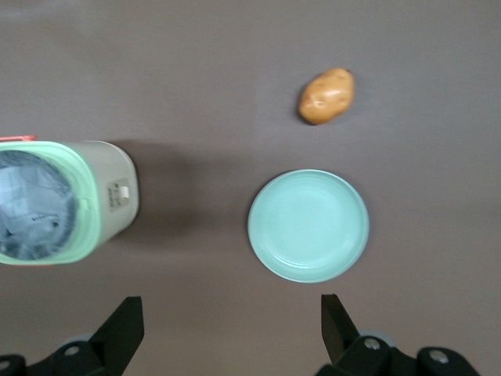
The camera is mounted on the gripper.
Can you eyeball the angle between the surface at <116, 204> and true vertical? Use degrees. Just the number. 3
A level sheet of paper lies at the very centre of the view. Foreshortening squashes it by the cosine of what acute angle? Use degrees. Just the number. 11
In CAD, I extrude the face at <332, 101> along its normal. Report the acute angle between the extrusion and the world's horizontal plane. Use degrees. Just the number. 77
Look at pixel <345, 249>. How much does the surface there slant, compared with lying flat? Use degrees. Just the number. 19
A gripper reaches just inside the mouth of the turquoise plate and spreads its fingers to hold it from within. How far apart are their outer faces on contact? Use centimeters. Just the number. 18.9
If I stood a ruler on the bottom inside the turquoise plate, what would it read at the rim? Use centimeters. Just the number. 1.4
